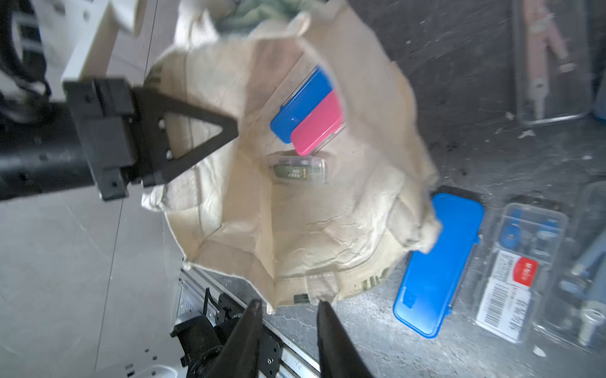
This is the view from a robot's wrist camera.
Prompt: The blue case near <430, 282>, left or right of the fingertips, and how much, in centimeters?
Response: Right: 16.0 centimeters

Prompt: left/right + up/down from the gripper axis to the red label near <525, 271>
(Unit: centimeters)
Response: Right: 23.5 centimeters / down: 8.0 centimeters

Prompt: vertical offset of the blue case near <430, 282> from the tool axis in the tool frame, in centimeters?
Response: Down: 11.9 centimeters

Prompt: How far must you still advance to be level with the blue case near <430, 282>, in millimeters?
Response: 119 millimeters

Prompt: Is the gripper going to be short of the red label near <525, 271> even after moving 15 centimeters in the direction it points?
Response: No

